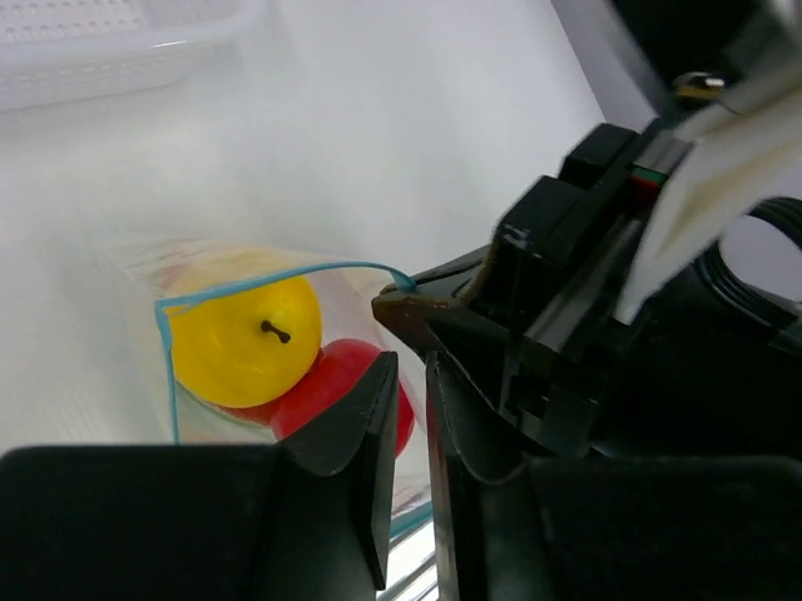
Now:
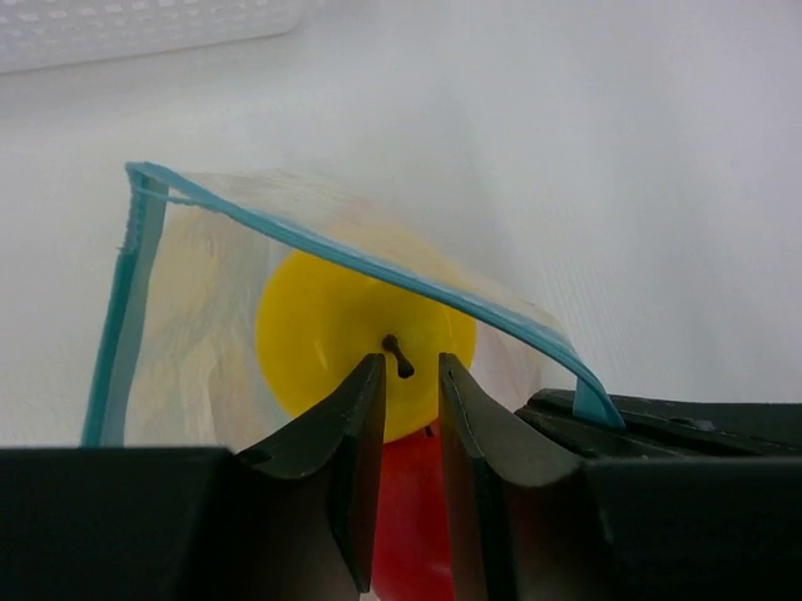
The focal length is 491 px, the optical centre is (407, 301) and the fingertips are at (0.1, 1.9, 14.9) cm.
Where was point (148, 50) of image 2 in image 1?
[55, 102]
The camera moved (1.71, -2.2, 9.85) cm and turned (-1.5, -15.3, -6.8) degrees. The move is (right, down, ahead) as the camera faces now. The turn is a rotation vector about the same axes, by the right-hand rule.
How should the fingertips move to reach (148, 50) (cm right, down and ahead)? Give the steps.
Same point in image 1: (55, 102)
Lens distortion: small
With the camera's turn undone = (55, 102) rotated by (1.5, 15.3, 6.8) degrees = (244, 85)
Disparity in x = 244 - 148 = 96 px
Pixels from centre = 244 - 407 = -163 px
Depth = (focal length * move right - pixels from centre * move ahead) / disparity = (491 * 1.71 - (-163) * 9.85) / 96 = (839.61 - (-1605.55)) / 96 = 2445.16 / 96 = 25.5 cm
Right of the camera ~ -13.6 cm
Down from the camera ~ -13.2 cm
From the fingertips = (right, down, depth) - fingertips = (-13.6, -13.2, 25.5) - (0.1, 1.9, 14.9) = (-13.7, -15.1, 10.6) cm
Would closing now pinch that exact spot? no
